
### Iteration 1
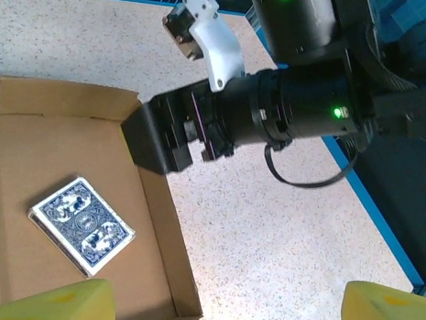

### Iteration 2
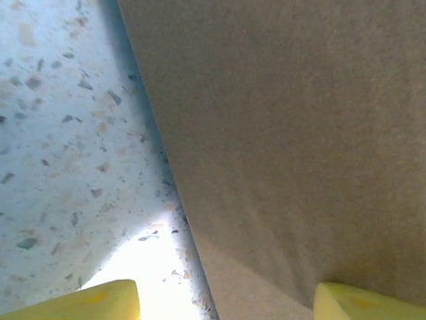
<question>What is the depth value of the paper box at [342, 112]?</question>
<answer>about 73 mm</answer>
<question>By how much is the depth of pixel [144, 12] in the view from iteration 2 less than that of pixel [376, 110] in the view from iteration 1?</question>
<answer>119 mm</answer>
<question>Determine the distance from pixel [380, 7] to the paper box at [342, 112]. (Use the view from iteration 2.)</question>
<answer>about 20 mm</answer>
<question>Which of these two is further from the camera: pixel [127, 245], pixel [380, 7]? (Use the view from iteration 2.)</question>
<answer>pixel [127, 245]</answer>
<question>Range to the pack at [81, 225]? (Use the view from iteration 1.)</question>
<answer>about 370 mm</answer>
